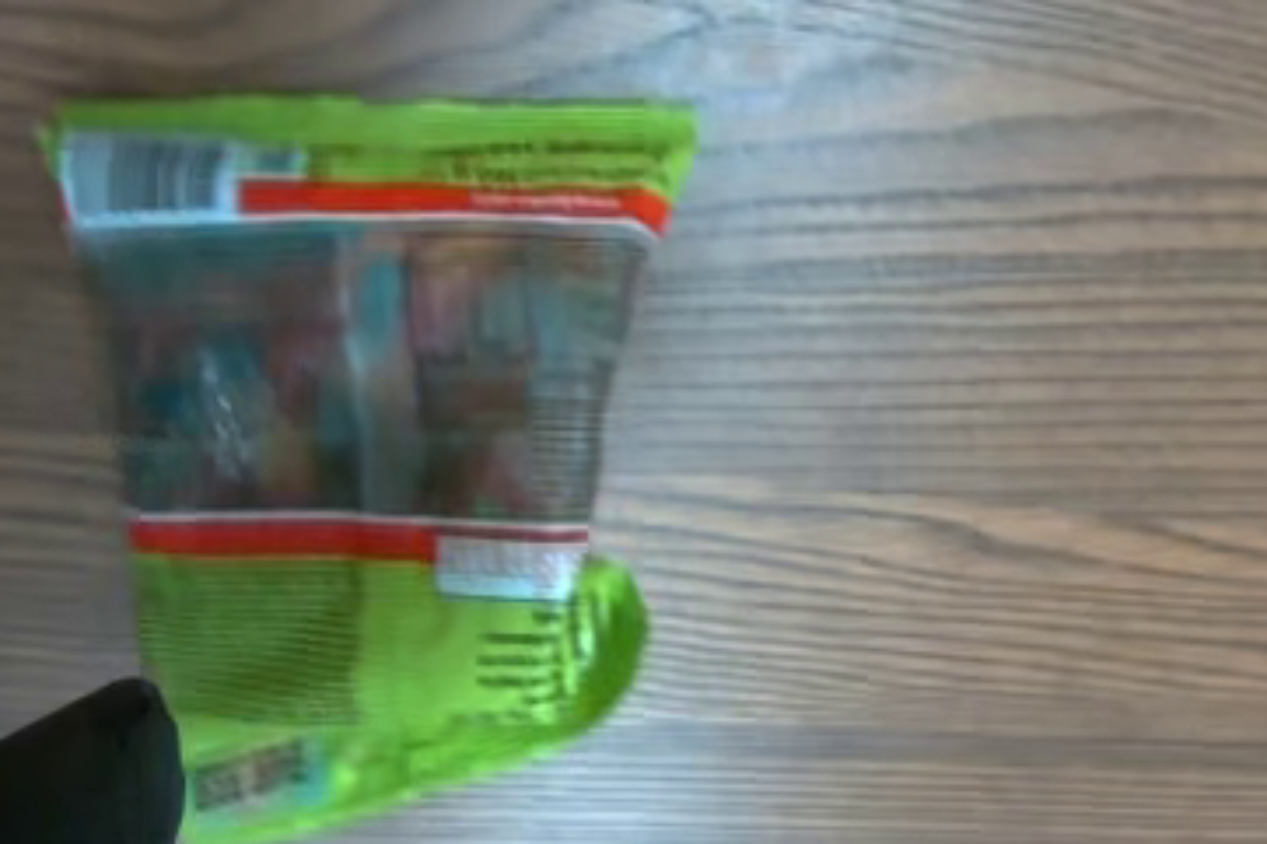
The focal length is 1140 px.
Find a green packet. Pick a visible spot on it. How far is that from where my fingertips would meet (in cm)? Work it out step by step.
Where the fingertips would meet: at (748, 749), depth ≈ 9.5 cm
Green packet: at (362, 260), depth ≈ 24.3 cm
Forward = object depth - fingertip depth = 24.3 - 9.5 = 14.8 cm
Right of the fingertips ≈ -8.4 cm
Down from the fingertips ≈ -5.2 cm
Distance = √(forward² + right² + down²) = √(14.8² + (-8.4)² + (-5.2)²) = 17.8 cm
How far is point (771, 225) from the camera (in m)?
0.300
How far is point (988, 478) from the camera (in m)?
0.330
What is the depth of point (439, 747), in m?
0.250
